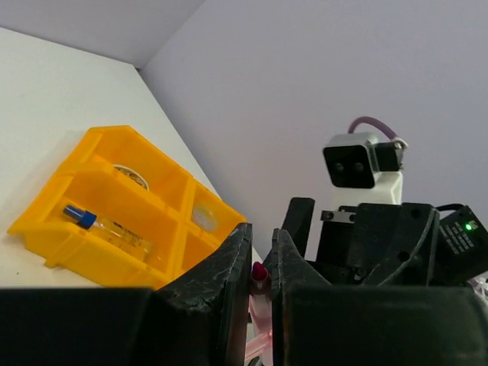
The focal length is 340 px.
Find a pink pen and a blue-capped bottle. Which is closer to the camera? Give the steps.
Pink pen: pixel (259, 288), depth ~ 13.9 cm
Blue-capped bottle: pixel (104, 228), depth ~ 46.3 cm
Depths: 13.9 < 46.3
Answer: pink pen
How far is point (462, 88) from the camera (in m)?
0.657
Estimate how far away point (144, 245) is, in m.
0.503
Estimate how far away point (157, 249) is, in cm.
50.0
